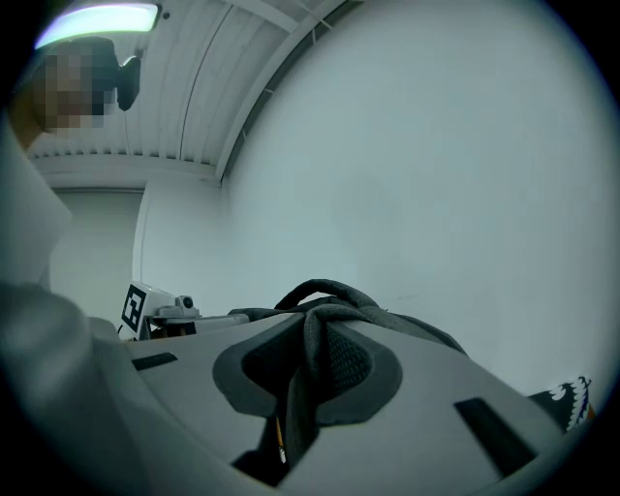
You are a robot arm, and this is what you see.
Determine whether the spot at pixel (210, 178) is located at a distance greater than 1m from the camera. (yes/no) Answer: Yes
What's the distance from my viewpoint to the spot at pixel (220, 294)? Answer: Roughly 1.235m
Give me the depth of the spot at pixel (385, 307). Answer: Roughly 0.399m
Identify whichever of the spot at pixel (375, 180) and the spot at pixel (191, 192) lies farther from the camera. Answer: The spot at pixel (191, 192)
